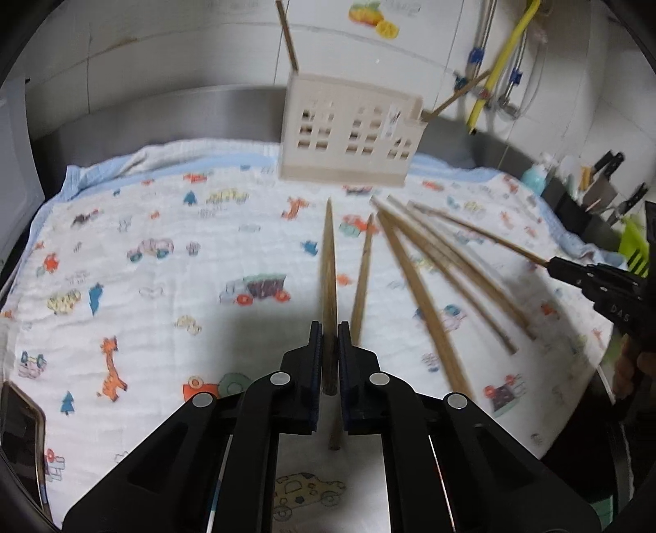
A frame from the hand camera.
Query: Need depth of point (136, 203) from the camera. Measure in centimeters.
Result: 23.6 cm
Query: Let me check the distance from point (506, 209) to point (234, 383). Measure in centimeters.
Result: 54.5 cm
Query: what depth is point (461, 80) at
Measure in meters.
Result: 0.379 m
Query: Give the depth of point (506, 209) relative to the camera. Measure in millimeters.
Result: 422 mm
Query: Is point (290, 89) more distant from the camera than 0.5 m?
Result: no
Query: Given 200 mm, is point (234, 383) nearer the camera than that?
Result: yes
